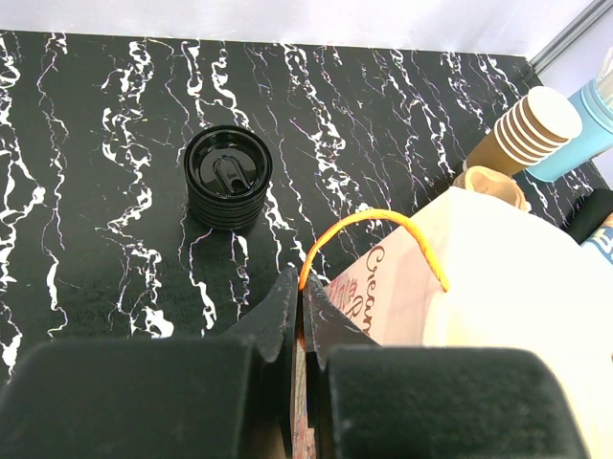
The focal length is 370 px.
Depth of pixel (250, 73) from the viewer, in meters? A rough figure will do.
Approximately 0.57m.

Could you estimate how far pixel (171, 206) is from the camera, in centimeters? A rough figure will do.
Approximately 44cm.

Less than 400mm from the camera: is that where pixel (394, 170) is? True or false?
False.

